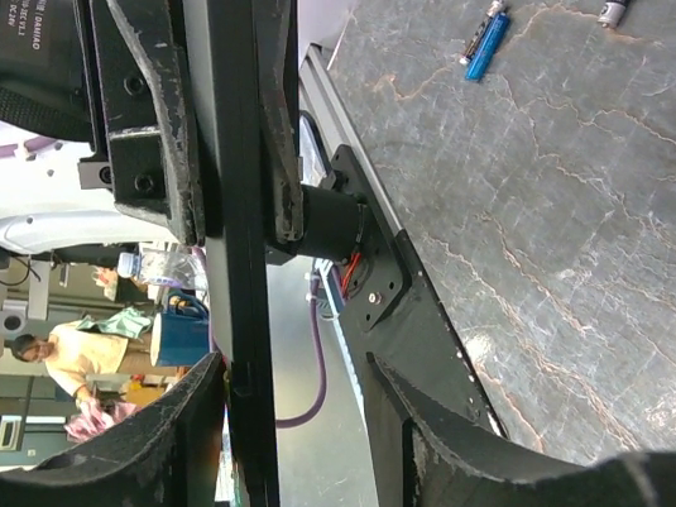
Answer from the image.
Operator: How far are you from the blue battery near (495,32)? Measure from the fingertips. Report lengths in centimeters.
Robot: 29.2 cm
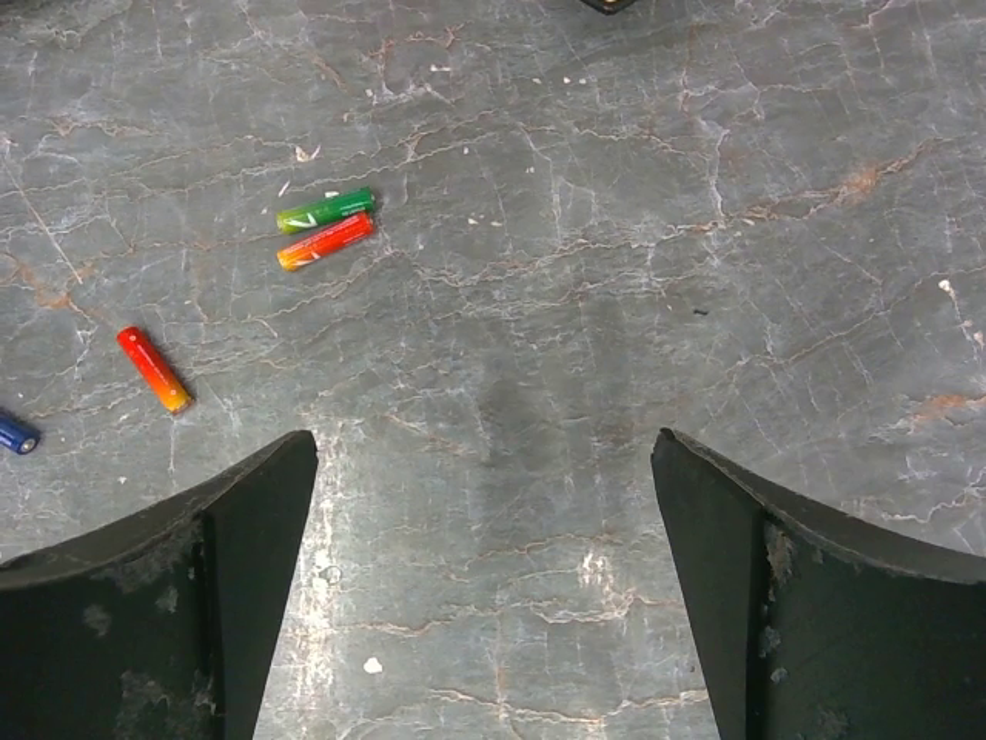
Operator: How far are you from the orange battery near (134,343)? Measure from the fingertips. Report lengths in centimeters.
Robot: 19.1 cm
